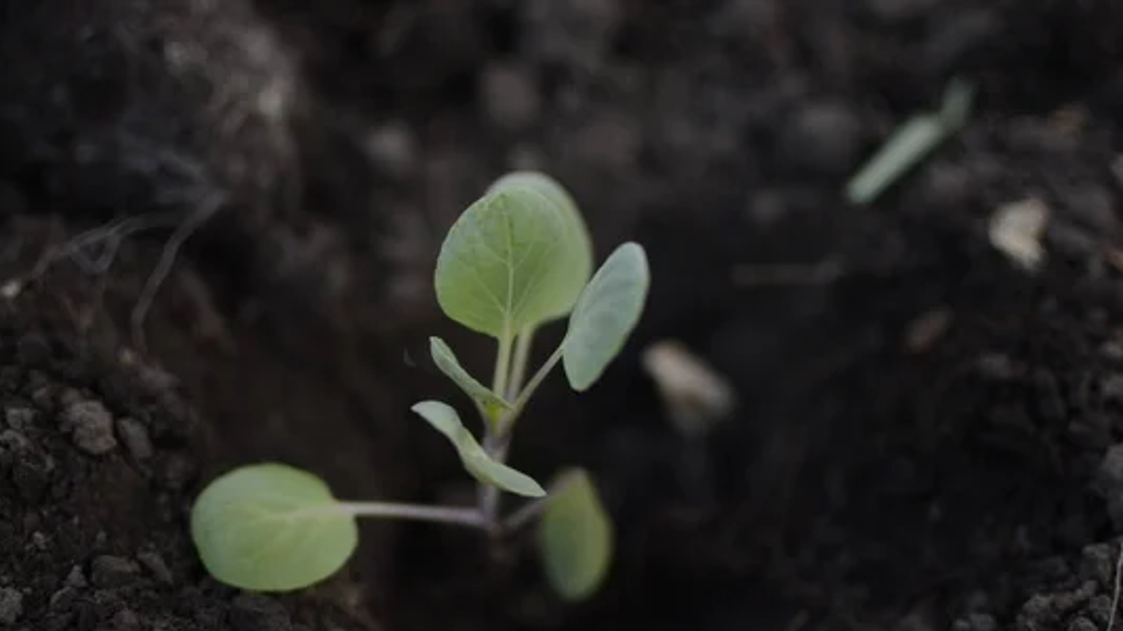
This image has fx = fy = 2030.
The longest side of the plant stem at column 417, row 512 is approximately 2.5 cm.
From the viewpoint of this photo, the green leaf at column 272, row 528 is 31.5 cm away.
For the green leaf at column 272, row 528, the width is 2.6 cm.
